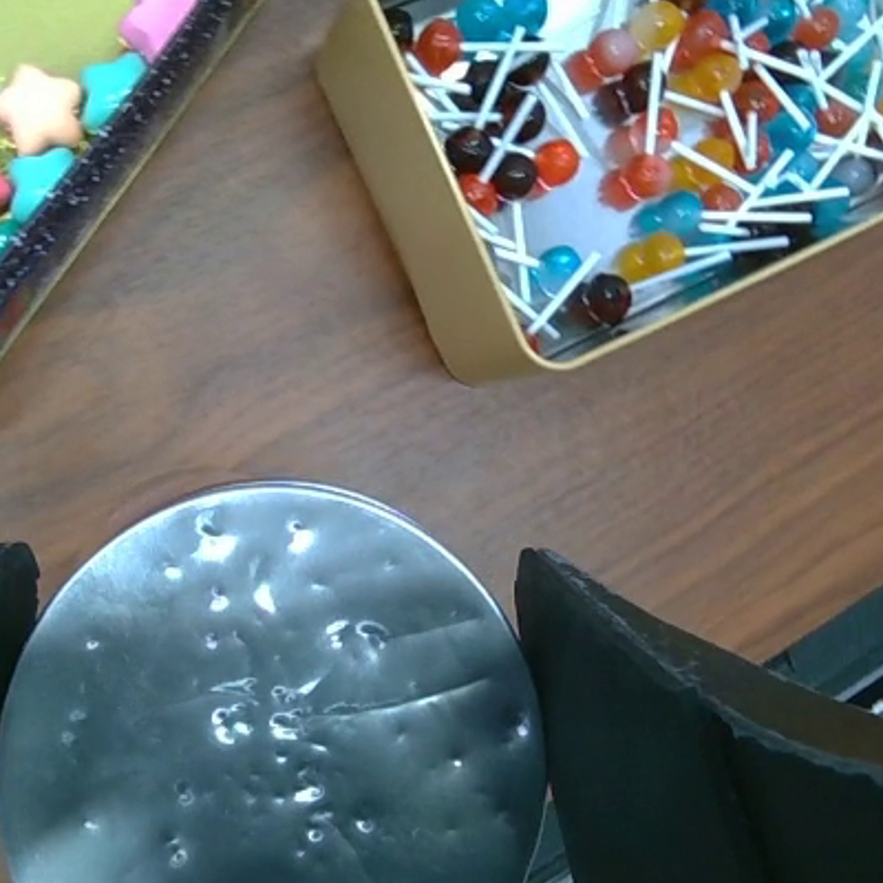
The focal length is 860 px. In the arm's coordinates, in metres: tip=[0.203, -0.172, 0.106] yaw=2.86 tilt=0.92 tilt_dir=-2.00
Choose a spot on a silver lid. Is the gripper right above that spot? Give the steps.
Silver lid: pixel (272, 720)
Going straight down, the gripper lands at: (275, 570)
Offset right in the picture: about -0.003 m
Offset up in the picture: about -0.021 m
Picture right, in the arm's axes = (cos(yaw), sin(yaw)) = (cos(2.86), sin(2.86)) = (-0.961, 0.278)
Picture up, in the arm's axes = (-sin(yaw), cos(yaw)) = (-0.278, -0.961)
Move = offset right * picture right + offset up * picture up = -0.003 * (-0.961, 0.278) + (-0.021) * (-0.278, -0.961) = (0.009, 0.019) m
Target = tip + move = (0.203, -0.172) + (0.009, 0.019) = (0.212, -0.153) m
Length of the move = sqrt(0.009^2 + 0.019^2) = 0.021 m
Lined up (within 0.02 m)? 0.021 >= 0.02, so no
